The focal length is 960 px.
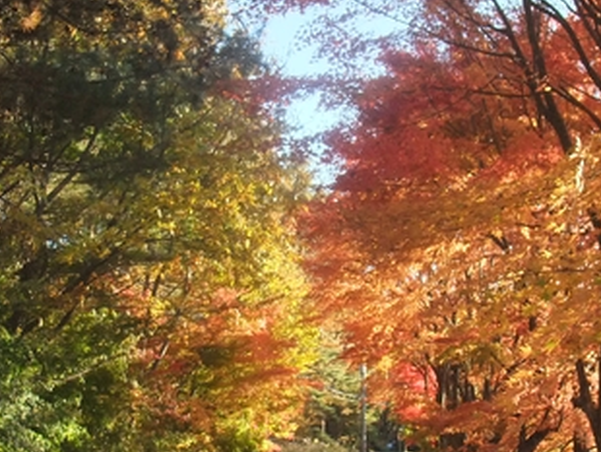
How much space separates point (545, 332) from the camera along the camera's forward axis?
684 centimetres

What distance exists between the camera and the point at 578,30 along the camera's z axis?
10434 millimetres

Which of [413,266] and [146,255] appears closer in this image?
[413,266]

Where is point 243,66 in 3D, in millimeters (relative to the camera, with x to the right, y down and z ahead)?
(-768, -2154, 13259)

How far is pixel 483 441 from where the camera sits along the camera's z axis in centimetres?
1658

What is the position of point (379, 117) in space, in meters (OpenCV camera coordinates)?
(0.97, -1.32, 11.81)

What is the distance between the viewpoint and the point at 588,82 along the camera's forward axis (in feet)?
34.5

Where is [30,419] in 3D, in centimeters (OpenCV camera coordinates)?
(-407, 293, 1464)

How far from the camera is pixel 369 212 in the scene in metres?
11.3

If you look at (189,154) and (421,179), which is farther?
(189,154)

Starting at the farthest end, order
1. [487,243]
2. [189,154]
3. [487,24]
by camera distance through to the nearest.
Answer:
[189,154] > [487,243] > [487,24]

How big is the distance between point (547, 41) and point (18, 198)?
8996mm

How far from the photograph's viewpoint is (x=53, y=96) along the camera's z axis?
35.9ft

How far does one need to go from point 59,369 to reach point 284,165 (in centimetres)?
569

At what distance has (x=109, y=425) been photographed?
67.1 feet

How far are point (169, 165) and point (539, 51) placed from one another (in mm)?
6556

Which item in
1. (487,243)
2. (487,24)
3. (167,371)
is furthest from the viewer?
(167,371)

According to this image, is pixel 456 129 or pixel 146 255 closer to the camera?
pixel 456 129

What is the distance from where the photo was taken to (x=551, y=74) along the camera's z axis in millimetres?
10102

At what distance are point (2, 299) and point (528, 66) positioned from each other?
751cm

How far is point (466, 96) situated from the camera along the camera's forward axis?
10623 millimetres

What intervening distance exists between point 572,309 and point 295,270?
845 inches

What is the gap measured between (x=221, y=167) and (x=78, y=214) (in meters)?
2.67
